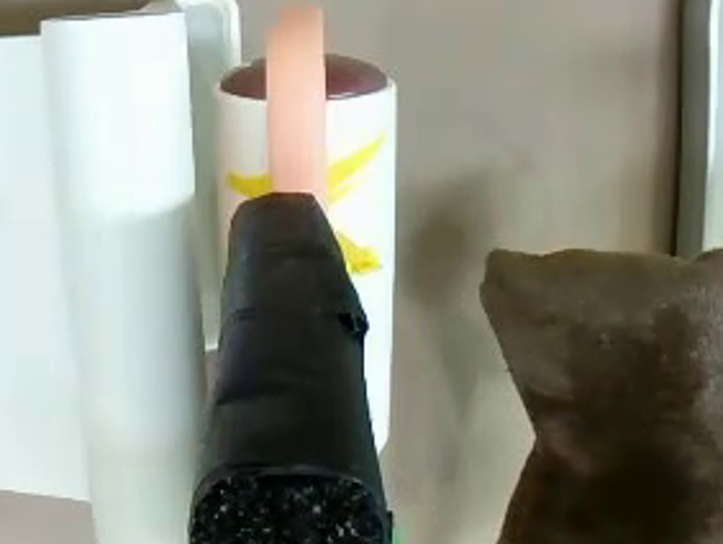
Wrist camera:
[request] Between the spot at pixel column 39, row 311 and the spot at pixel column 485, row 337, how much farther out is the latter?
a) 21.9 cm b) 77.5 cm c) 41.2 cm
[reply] a
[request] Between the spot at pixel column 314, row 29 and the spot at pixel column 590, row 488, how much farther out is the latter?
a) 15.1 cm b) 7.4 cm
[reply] a
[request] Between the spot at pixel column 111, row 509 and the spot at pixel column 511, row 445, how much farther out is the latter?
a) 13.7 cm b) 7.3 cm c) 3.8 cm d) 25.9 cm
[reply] d
